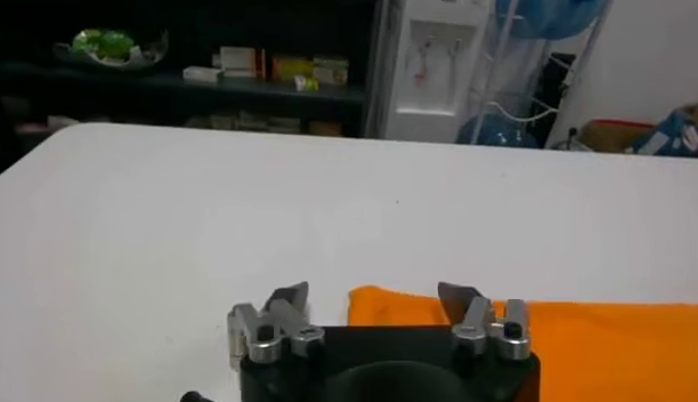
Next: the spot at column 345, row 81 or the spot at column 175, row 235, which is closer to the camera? the spot at column 175, row 235
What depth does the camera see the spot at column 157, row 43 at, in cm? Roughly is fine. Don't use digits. one hundred fifty-one centimetres
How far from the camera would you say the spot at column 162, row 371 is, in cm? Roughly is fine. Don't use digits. nineteen centimetres
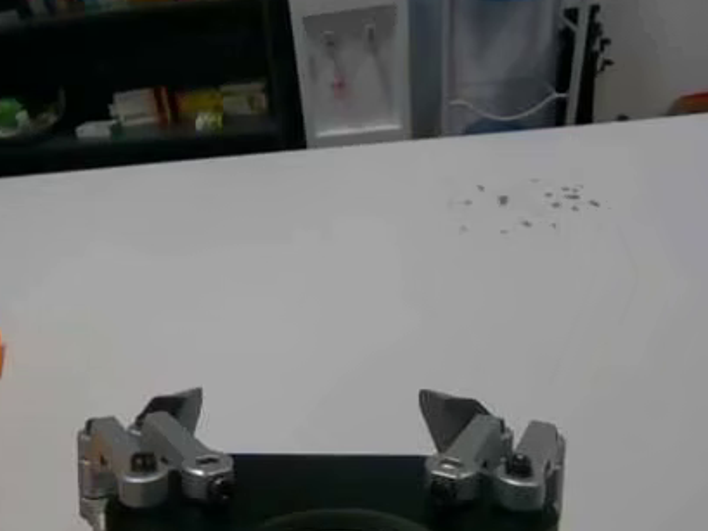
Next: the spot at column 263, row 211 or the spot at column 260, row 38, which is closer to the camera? the spot at column 263, row 211
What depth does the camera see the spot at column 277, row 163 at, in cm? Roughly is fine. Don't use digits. sixty-two centimetres
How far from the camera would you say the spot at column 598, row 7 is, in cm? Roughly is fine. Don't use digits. one hundred seventy centimetres
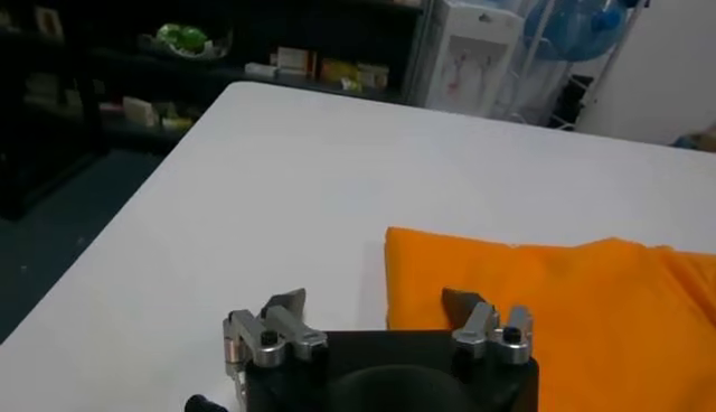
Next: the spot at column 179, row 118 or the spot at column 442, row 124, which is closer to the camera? the spot at column 442, row 124
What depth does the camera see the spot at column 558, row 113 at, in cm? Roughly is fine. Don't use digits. one hundred eighty-five centimetres
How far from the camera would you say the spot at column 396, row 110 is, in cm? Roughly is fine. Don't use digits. fifty-six centimetres
